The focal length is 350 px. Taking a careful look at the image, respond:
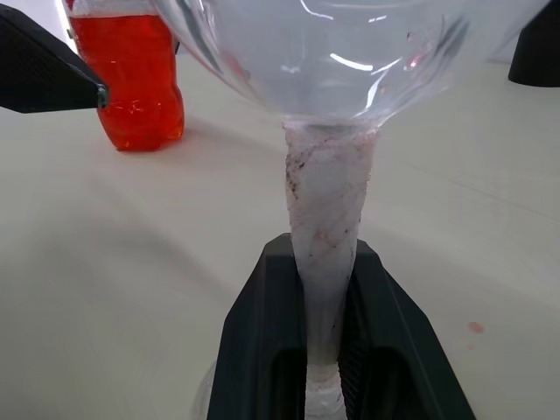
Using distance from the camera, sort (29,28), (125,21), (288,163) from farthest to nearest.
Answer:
(125,21), (29,28), (288,163)

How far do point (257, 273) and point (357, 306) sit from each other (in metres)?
0.021

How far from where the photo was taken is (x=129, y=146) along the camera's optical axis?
0.278 metres

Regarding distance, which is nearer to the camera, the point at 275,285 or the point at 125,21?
the point at 275,285

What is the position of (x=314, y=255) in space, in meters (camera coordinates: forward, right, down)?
(0.065, 0.007, 0.009)

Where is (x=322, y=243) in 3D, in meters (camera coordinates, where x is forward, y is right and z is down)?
(0.063, 0.009, 0.006)

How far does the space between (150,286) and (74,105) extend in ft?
0.273

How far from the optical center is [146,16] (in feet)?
0.767

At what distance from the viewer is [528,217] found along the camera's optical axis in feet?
0.619

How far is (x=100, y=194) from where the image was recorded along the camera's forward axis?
22.6 centimetres

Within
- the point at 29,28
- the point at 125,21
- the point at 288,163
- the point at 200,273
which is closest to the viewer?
the point at 288,163

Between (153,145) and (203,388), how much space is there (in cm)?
21.7

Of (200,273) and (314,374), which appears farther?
(200,273)

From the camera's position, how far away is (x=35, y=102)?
10.8 cm

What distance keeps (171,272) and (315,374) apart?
101 mm

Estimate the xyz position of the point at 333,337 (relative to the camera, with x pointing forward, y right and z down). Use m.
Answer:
(0.073, 0.012, 0.027)

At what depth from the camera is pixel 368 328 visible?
6.0 centimetres

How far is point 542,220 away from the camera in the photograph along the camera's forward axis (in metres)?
0.187

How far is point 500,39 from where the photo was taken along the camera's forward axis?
0.065 m

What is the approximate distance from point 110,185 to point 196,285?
124mm

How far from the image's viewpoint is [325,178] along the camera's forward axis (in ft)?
0.194

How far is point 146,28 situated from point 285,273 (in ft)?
0.775

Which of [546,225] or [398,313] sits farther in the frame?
[546,225]
